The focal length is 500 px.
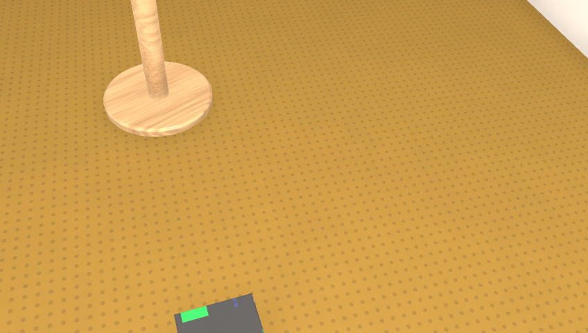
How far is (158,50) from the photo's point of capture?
1.918 ft

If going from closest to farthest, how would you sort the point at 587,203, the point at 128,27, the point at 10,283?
the point at 10,283 < the point at 587,203 < the point at 128,27

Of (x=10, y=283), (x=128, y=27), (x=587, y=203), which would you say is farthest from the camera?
(x=128, y=27)

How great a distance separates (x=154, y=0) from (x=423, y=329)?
0.43 metres

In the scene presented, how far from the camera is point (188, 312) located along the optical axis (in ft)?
1.44

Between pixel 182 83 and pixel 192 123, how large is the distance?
0.233 ft

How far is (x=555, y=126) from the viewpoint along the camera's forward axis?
67.8 centimetres

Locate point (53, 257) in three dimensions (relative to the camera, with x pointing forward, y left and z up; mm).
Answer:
(494, 236, -89)

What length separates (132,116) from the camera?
61.0 cm

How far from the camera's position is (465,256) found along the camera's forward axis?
0.53 m

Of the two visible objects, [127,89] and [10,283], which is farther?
[127,89]

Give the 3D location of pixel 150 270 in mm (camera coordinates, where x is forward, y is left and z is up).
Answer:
(492, 140, -102)

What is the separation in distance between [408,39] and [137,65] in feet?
1.34

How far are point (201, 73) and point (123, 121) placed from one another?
128mm

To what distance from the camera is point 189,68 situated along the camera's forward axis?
0.68 m

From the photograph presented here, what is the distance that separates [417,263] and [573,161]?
10.78 inches

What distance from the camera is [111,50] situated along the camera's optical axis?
0.71m

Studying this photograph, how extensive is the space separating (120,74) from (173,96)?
0.08m

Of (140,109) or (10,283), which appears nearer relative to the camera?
(10,283)

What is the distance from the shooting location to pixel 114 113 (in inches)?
24.08

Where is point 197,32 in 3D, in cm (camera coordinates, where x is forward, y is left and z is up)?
(75.7, 14.5, 20.0)

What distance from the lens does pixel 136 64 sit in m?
0.70

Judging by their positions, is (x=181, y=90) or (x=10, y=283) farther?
(x=181, y=90)
